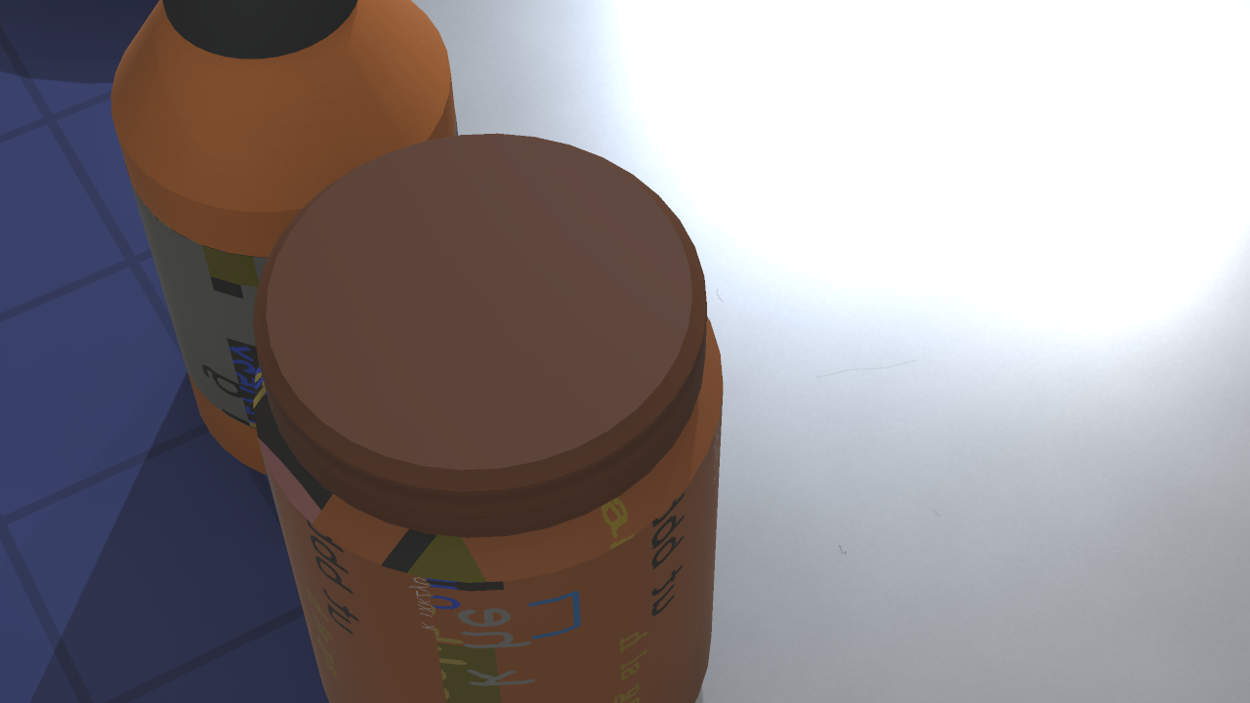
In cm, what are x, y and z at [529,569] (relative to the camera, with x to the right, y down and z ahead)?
(-1.3, 2.9, 28.1)

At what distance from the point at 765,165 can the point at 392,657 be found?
0.530 feet

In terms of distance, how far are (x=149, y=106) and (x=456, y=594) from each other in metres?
0.095

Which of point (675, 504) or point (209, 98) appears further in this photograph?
point (209, 98)

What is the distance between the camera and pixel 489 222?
29.2 centimetres

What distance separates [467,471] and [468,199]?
45mm

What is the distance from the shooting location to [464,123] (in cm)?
43.7

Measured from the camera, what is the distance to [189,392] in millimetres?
396

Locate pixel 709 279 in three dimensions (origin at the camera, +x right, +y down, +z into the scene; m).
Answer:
(0.016, -0.014, 0.412)

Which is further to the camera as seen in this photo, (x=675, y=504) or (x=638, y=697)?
(x=638, y=697)

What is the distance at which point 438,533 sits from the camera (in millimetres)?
277

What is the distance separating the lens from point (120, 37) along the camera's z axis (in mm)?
452

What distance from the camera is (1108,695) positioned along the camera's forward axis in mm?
358

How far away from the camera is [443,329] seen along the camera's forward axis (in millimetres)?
281

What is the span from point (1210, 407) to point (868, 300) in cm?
6.7

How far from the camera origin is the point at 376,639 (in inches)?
11.89

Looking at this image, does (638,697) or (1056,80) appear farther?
(1056,80)
